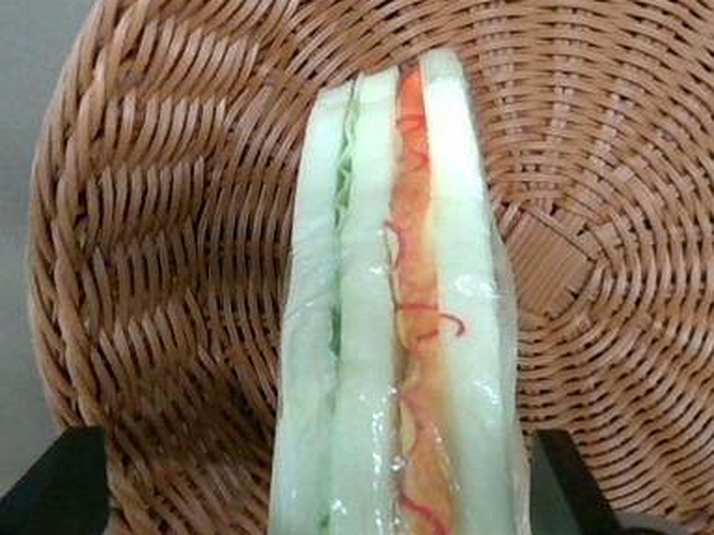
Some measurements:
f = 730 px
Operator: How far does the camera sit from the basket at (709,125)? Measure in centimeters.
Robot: ~22.1 centimeters
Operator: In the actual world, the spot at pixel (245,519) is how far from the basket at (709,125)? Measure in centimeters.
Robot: ~19.4 centimeters
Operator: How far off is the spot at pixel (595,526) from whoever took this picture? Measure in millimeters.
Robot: ~116 millimeters
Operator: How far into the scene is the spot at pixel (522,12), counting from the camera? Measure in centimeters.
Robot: ~21.9 centimeters
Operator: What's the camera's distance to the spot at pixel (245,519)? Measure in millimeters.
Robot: ~241 millimeters
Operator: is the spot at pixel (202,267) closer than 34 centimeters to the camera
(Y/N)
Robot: Y
